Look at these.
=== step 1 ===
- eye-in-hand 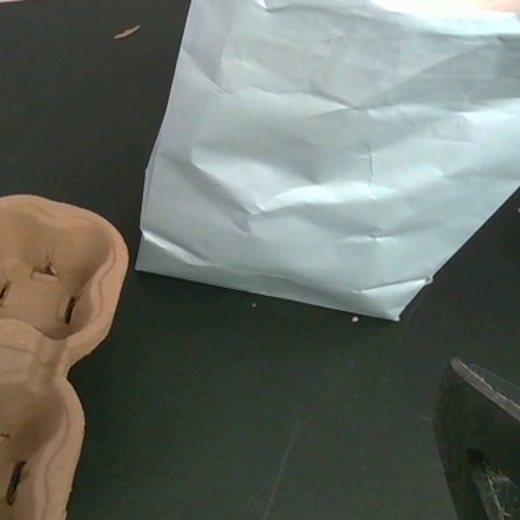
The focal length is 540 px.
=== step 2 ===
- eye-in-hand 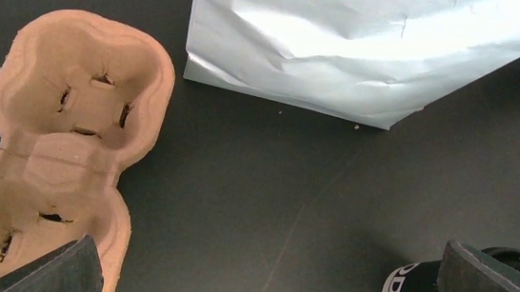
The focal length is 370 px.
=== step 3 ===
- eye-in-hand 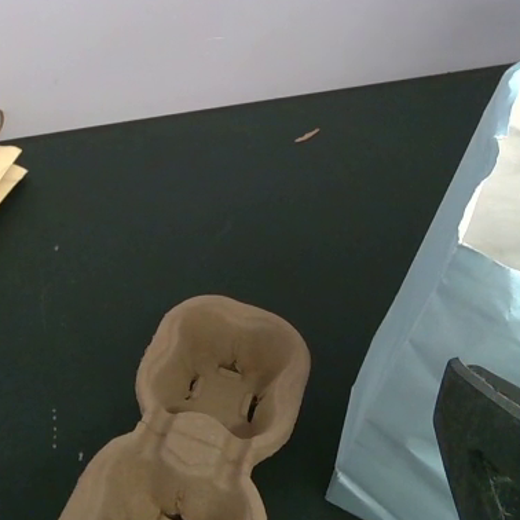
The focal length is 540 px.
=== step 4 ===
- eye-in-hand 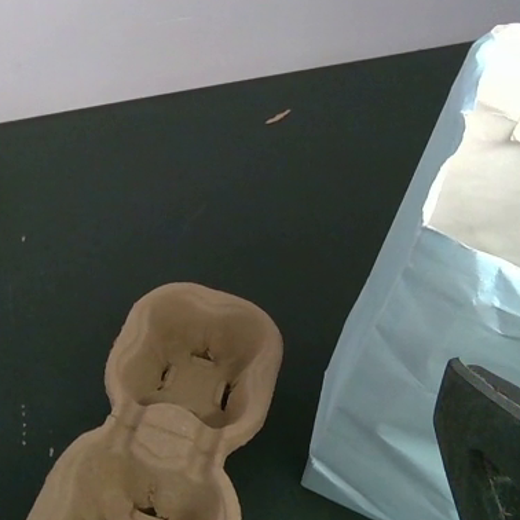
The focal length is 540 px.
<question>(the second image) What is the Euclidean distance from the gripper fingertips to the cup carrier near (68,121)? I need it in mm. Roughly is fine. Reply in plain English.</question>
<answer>Distance from the fingertips to the cup carrier near (68,121): 240 millimetres.</answer>
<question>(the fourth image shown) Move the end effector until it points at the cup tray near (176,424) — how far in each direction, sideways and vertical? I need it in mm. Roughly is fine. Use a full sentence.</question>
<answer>Pointing the fingers straight at the cup tray near (176,424) calls for a shift of 11 millimetres left and 176 millimetres down.</answer>
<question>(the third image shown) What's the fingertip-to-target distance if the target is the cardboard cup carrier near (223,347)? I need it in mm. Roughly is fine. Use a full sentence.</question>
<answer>The separation between the fingertips and the cardboard cup carrier near (223,347) measures 304 millimetres.</answer>
